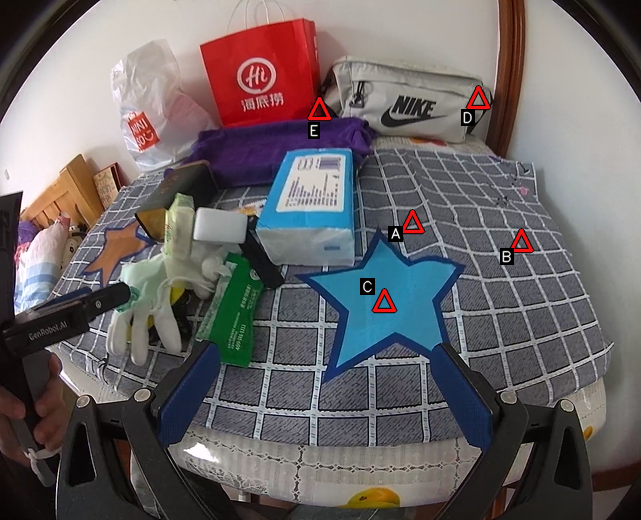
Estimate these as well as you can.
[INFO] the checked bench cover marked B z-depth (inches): 9.9
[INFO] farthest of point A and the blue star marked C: point A
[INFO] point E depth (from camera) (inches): 18.0
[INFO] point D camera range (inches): 14.2
